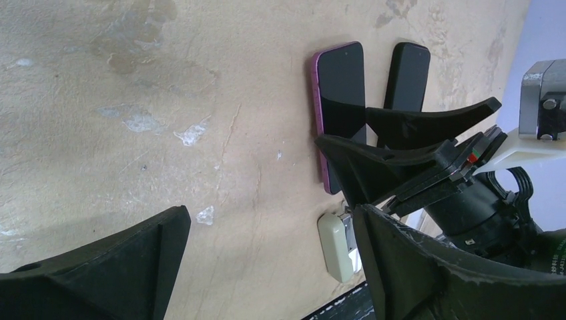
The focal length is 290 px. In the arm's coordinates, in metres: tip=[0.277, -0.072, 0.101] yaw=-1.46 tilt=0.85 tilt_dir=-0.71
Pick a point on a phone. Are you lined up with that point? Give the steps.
Phone: pixel (338, 83)
Going straight down, the gripper lands at: (196, 167)
Gap right in the image ~ 0.136 m
Gap up in the image ~ 0.061 m
Image right, in the arm's axes = (cos(yaw), sin(yaw)) = (cos(-1.46), sin(-1.46)) = (0.111, -0.994)
Image up, in the arm's axes = (-sin(yaw), cos(yaw)) = (0.994, 0.111)
Move = gap right * image right + gap up * image up = 0.136 * (0.111, -0.994) + 0.061 * (0.994, 0.111) = (0.076, -0.128) m
New position = tip + move = (0.277, -0.072) + (0.076, -0.128) = (0.353, -0.200) m
Length of the move = sqrt(0.076**2 + (-0.128)**2) = 0.149 m
Lined up (within 0.02 m)? 0.149 >= 0.02, so no
